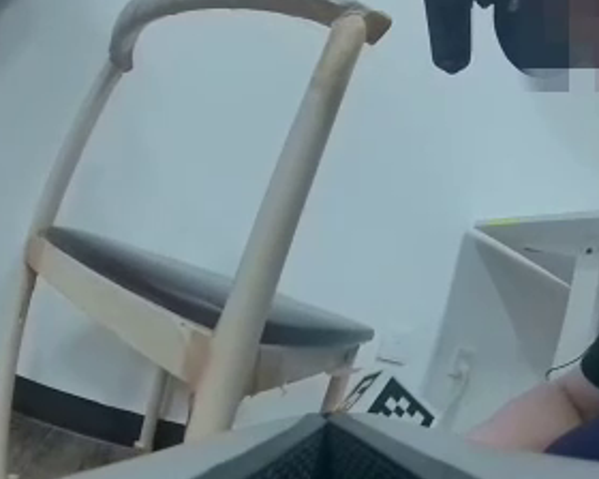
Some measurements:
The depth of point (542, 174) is 102.5cm.
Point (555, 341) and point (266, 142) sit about 126.7cm from each other.
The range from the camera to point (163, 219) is 64.0cm.
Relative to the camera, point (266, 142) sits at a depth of 71.5cm.
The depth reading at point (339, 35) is 22.5cm.
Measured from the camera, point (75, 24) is 59.5cm away.
